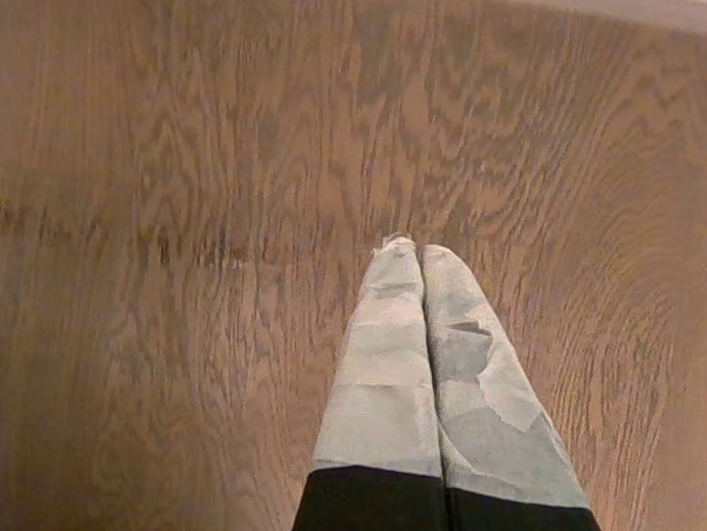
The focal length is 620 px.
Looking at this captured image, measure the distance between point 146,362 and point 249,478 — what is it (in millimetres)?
143

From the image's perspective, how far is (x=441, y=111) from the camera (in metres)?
0.578

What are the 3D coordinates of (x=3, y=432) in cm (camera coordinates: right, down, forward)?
(-32.2, 15.3, 56.4)

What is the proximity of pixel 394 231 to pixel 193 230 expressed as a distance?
18.3cm

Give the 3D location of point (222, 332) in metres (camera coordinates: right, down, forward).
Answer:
(-0.120, 0.062, 0.570)

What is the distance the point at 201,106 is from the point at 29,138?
0.157 m

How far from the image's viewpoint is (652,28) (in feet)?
1.914

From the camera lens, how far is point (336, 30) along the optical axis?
1.895ft

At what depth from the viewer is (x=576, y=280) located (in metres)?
0.579

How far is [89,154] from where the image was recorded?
570 millimetres

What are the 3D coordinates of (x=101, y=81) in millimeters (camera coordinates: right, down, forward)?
(-228, -166, 571)

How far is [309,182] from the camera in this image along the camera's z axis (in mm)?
575

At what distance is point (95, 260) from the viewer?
0.568 m

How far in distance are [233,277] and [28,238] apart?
0.189 m

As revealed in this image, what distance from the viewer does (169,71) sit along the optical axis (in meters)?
0.573

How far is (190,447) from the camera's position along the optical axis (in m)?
0.568

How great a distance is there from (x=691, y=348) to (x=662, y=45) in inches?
11.19

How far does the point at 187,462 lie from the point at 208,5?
0.418 m
